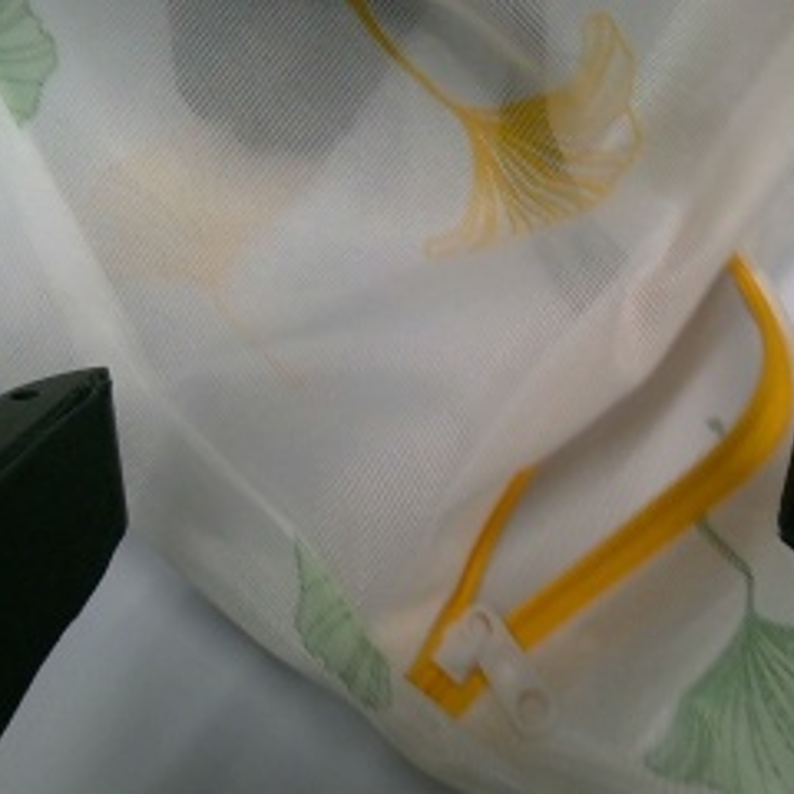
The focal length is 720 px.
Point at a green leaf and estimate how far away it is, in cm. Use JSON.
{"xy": [335, 640], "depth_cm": 10.0}
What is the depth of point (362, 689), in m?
0.099
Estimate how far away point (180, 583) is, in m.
0.111
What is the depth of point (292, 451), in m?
0.105
